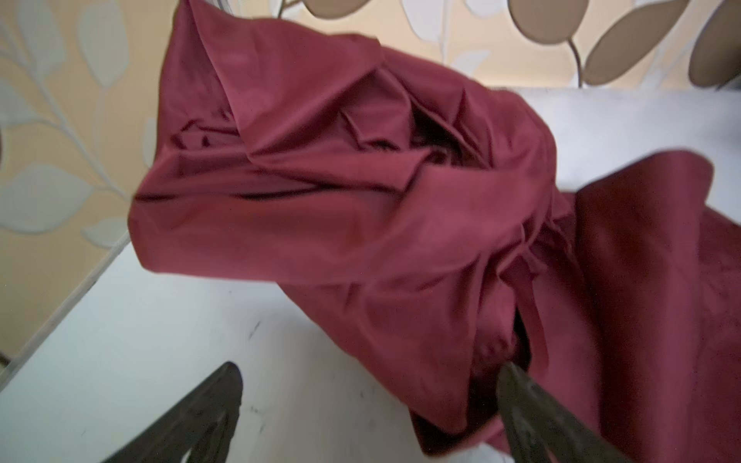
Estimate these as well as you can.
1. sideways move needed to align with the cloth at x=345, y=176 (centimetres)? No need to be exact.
left 1 centimeter
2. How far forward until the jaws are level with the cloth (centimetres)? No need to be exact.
5 centimeters
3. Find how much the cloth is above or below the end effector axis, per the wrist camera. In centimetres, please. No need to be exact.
up 6 centimeters
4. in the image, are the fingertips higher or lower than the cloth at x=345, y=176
lower
